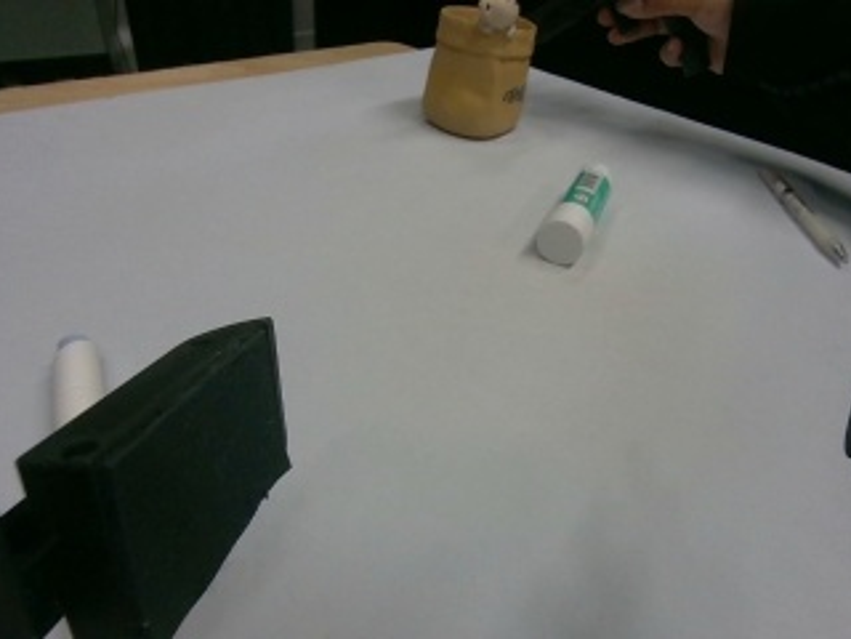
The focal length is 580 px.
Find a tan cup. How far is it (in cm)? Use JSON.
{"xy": [480, 59], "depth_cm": 40.7}
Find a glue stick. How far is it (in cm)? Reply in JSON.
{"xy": [562, 235], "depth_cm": 30.0}
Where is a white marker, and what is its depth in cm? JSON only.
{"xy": [78, 368], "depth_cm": 18.1}
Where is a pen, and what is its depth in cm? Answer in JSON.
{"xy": [825, 243], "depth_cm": 38.9}
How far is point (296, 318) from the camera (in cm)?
23.9
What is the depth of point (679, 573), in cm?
17.5
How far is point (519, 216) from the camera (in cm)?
34.8
